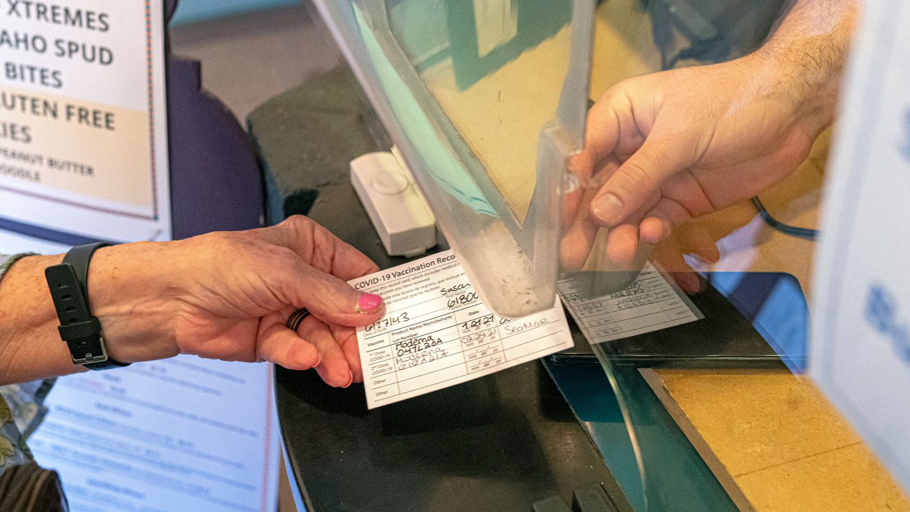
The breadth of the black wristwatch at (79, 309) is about 0.018 meters.
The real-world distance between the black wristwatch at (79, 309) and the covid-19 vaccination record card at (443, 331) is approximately 0.203 meters.
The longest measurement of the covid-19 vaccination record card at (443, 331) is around 0.099 meters.
